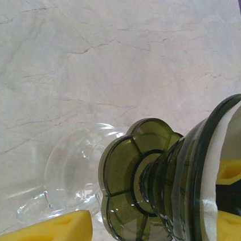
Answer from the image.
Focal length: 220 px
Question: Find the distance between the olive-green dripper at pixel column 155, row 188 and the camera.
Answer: Approx. 134 millimeters.

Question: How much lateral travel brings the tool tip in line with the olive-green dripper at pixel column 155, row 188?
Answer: Right by 5 millimeters.

